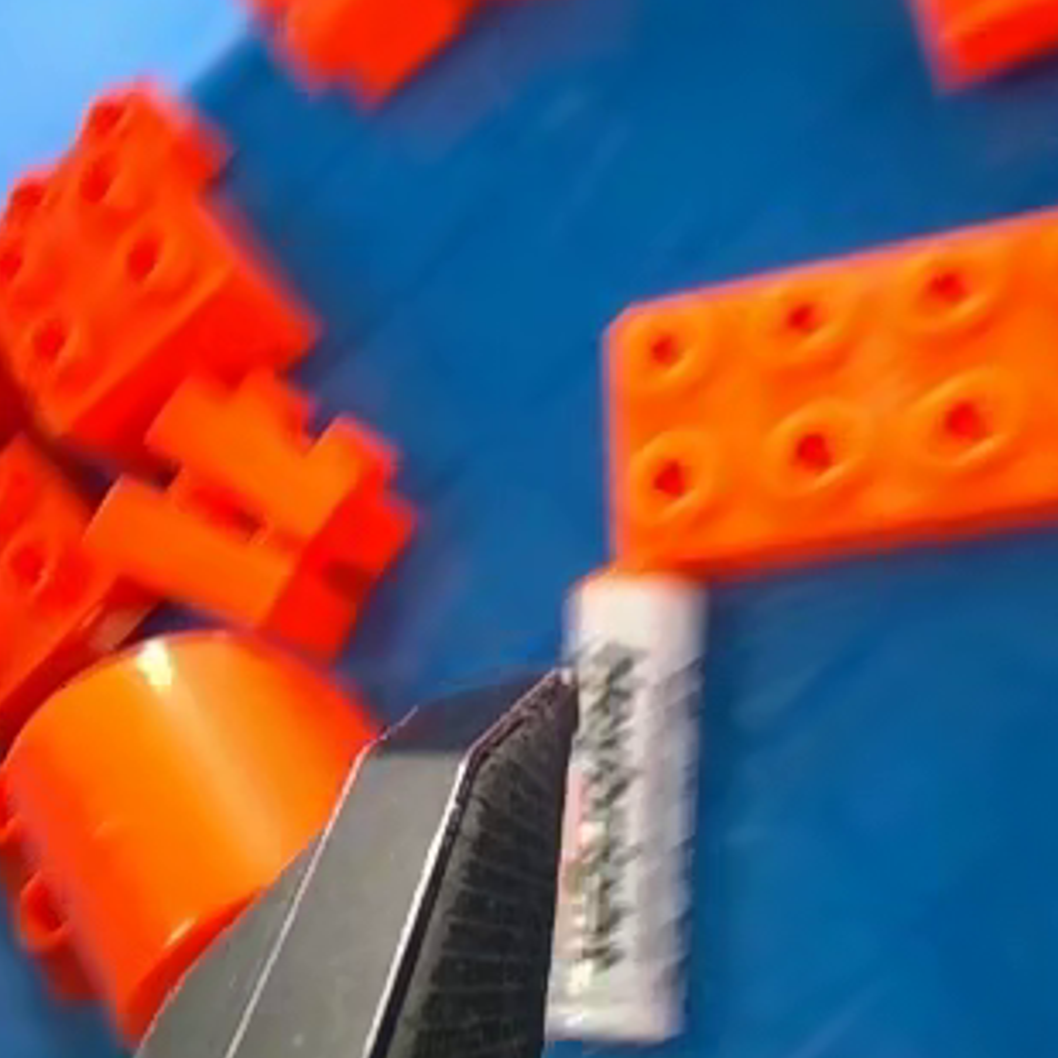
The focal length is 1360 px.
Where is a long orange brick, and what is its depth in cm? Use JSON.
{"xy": [922, 419], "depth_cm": 13.3}
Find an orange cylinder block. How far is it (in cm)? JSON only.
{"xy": [166, 813], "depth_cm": 12.9}
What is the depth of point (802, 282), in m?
0.141
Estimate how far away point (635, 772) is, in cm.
13.4
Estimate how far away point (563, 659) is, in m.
0.149
